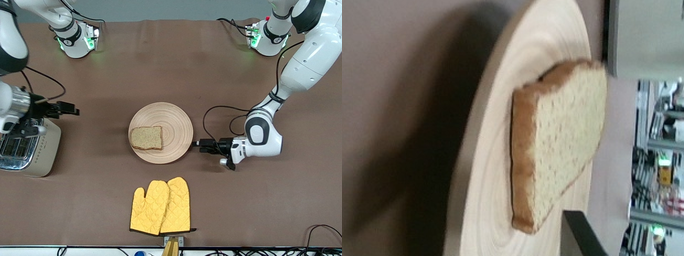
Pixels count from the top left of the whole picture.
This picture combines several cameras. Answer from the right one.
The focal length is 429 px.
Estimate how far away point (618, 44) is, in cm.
73.5
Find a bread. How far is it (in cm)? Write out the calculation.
Location: (558, 140)
Opposite edges: (550, 210), (562, 62)
Span in the image = √((562 − 550)² + (210 − 62)²) = 148 px
Actual span ≈ 10.7 cm
Depth = focal length × actual span / span in the image = 429 × 10.7 / 148 = 31.0 cm
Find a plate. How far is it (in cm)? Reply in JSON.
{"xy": [513, 245], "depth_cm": 28.3}
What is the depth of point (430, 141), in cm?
23.9
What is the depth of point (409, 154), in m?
0.221
